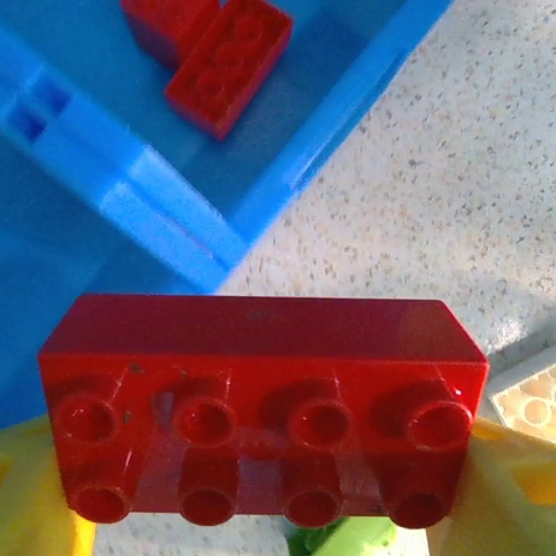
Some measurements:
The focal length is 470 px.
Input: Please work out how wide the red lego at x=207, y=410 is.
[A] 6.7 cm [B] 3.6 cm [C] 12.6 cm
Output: [B] 3.6 cm
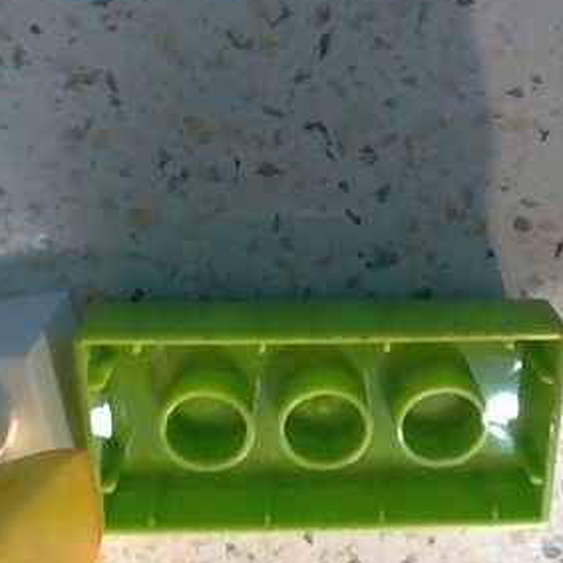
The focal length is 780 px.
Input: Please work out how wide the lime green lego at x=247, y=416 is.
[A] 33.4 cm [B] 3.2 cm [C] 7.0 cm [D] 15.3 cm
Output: [B] 3.2 cm
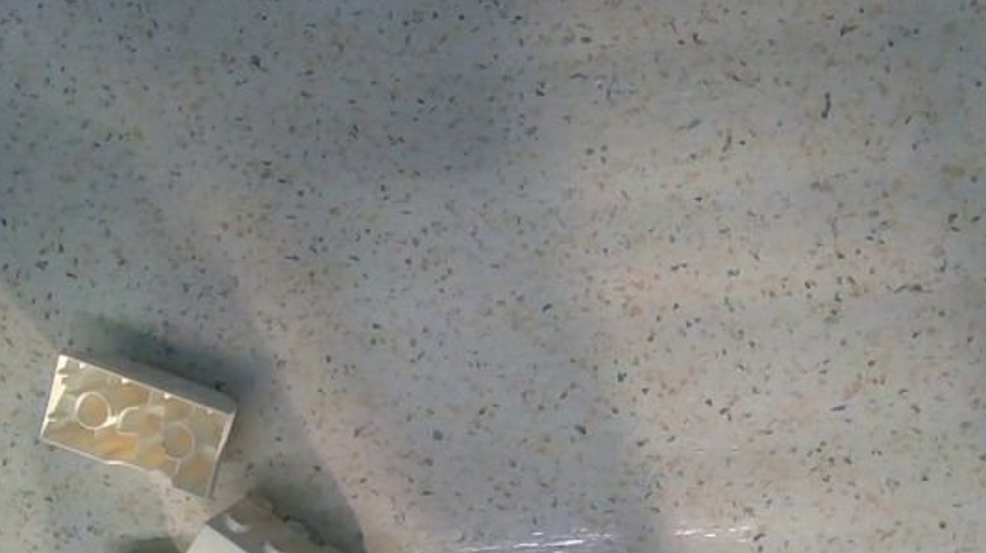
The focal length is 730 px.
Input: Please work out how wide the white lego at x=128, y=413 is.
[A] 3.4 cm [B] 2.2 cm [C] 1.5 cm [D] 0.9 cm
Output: [A] 3.4 cm
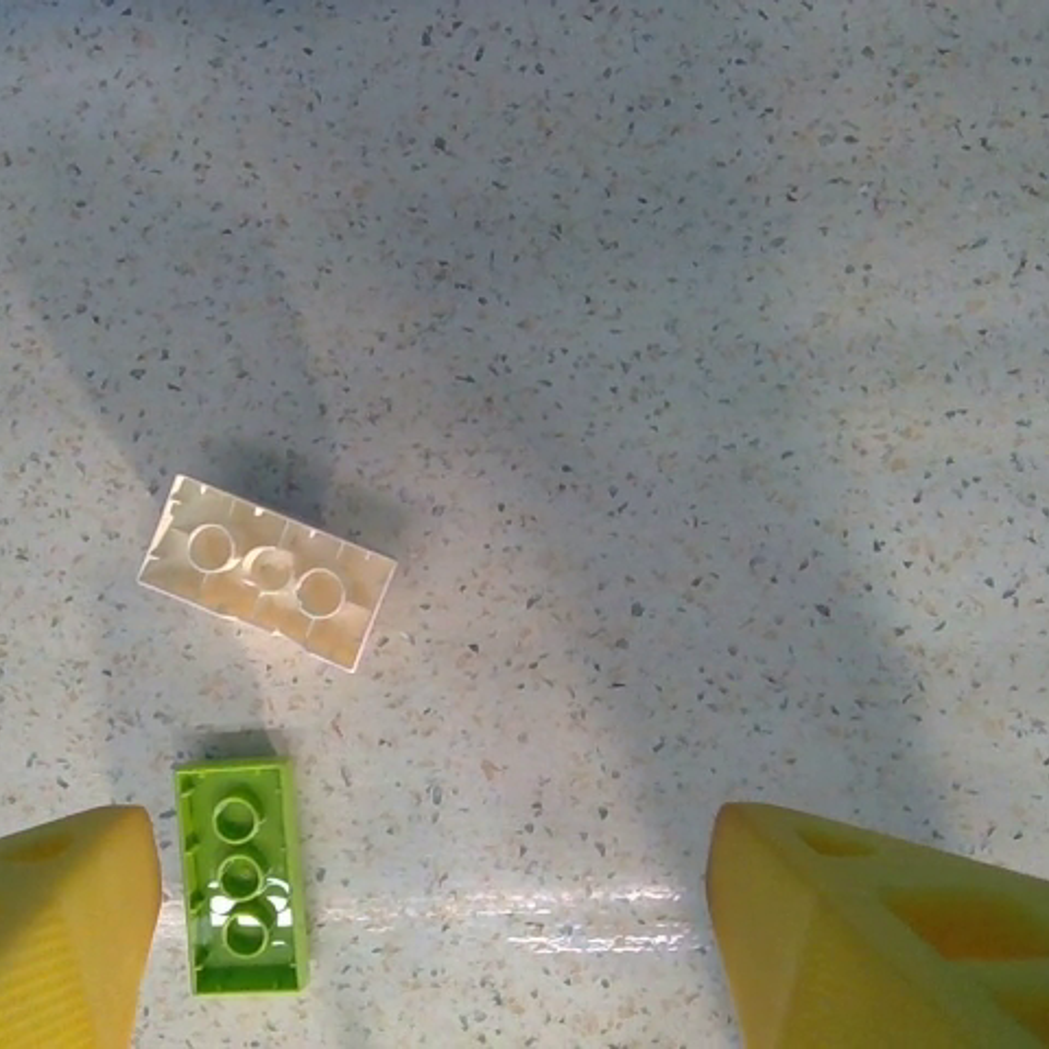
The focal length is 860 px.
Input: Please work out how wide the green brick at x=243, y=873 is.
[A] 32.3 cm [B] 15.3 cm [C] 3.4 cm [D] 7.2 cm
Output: [C] 3.4 cm
